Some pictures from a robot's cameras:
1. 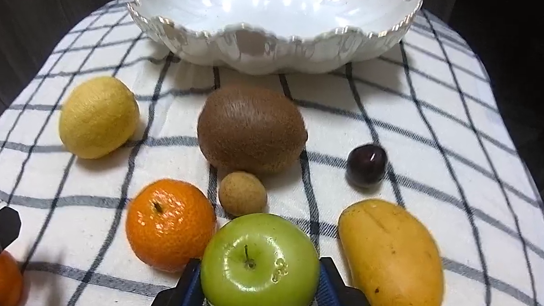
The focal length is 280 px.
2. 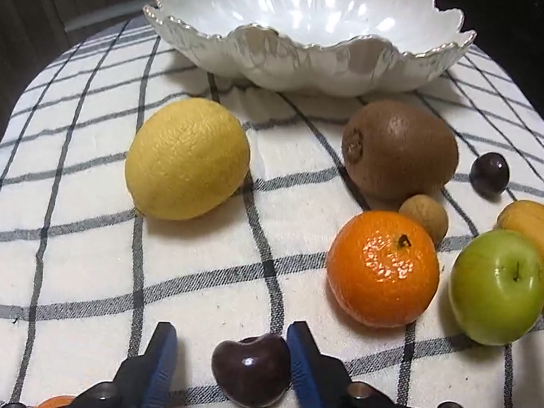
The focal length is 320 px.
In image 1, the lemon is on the left.
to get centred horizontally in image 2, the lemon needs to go right.
